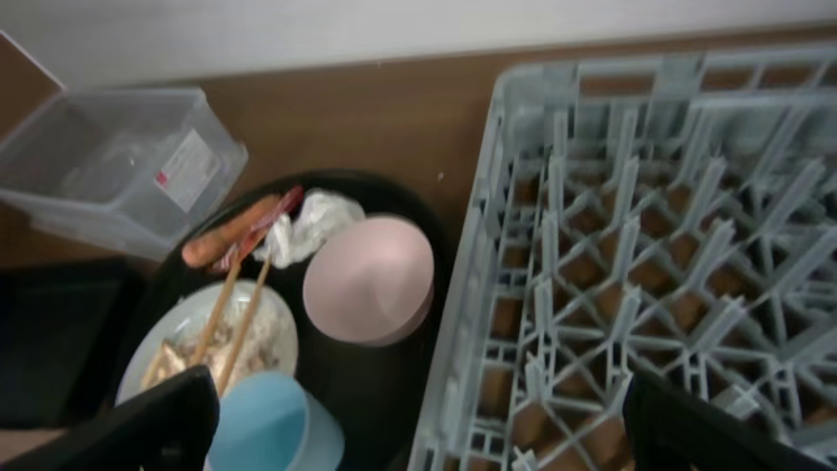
Is the Euclidean distance from the gripper fingertips to the bowl at pixel (368, 287) greater than 17 centimetres? Answer: yes
If the bowl at pixel (368, 287) stays put, which way does the grey rack at pixel (646, 259) go to reach it, right or left? Answer: left
Is advancing the gripper 50 centimetres too little to take its fingertips up to the grey rack at pixel (646, 259)? Answer: no
